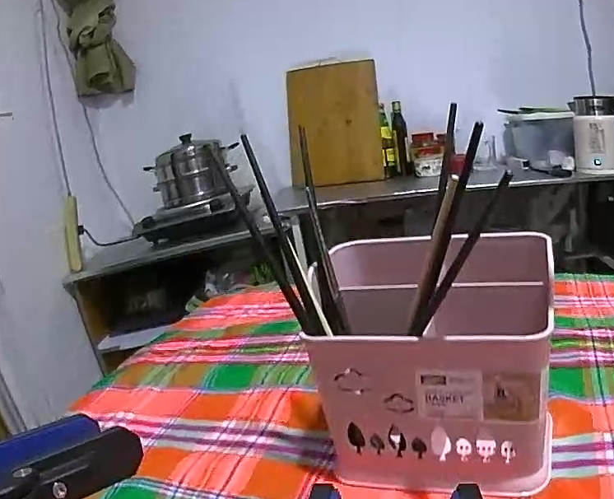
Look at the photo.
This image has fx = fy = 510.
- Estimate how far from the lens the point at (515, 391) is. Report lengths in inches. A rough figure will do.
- 10in.
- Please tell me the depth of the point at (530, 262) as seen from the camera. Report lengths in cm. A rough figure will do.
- Its depth is about 31cm.
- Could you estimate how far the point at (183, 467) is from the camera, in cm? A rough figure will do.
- The point at (183, 467) sits about 36cm away.
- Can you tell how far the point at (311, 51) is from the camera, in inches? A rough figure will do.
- 69in, roughly.
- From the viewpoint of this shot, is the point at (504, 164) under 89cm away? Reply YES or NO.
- NO
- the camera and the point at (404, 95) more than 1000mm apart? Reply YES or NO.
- YES
